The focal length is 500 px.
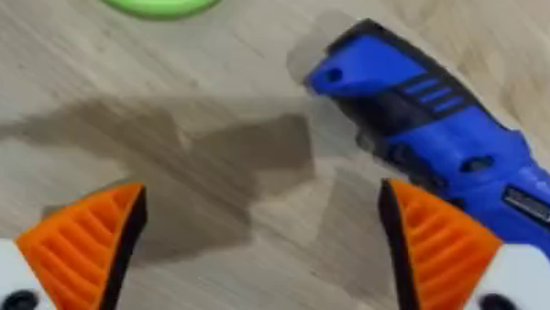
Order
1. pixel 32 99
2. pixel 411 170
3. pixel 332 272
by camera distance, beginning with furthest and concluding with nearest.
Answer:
pixel 332 272 > pixel 411 170 > pixel 32 99

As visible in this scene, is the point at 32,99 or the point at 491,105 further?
the point at 491,105

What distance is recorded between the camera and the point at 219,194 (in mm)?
252

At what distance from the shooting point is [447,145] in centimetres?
22.6

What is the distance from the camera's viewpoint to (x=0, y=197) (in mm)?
221

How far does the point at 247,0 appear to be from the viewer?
0.817 feet

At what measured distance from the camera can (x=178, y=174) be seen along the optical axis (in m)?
0.24

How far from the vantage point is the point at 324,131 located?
26.7 centimetres

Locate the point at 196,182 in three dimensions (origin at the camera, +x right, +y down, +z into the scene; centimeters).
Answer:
(-3.9, 1.4, 24.8)

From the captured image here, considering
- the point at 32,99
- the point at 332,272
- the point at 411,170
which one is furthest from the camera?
the point at 332,272

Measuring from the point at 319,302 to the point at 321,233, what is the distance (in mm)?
38

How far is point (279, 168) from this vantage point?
26.1 centimetres

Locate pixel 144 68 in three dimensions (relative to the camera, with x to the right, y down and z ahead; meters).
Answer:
(-0.062, -0.041, 0.236)

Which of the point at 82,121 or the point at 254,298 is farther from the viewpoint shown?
the point at 254,298

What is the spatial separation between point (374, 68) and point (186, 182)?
0.340 feet

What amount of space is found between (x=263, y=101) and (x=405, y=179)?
0.09 meters

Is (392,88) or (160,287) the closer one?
(392,88)

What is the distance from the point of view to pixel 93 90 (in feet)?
0.76

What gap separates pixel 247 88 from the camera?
9.94 inches

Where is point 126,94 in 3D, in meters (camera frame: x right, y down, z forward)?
(-0.070, -0.029, 0.235)

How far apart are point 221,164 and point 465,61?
5.90 inches

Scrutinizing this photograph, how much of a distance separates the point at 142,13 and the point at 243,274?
13.8 centimetres

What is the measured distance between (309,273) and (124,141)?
11.9 centimetres
